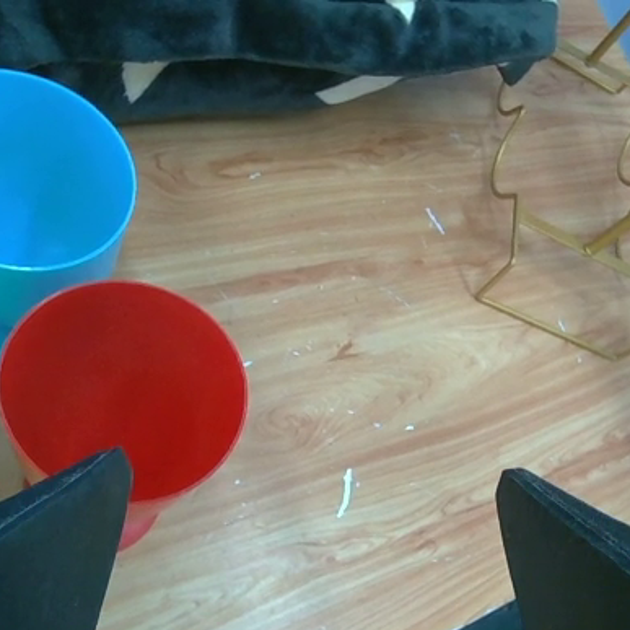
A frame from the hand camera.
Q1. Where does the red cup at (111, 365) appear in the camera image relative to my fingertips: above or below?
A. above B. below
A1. A

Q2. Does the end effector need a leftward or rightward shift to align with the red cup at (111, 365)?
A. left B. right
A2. A

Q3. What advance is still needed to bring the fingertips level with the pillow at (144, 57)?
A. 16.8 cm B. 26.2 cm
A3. B

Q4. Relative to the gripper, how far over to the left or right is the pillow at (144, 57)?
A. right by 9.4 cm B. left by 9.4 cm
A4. B

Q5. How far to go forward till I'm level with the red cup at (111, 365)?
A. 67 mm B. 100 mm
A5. B

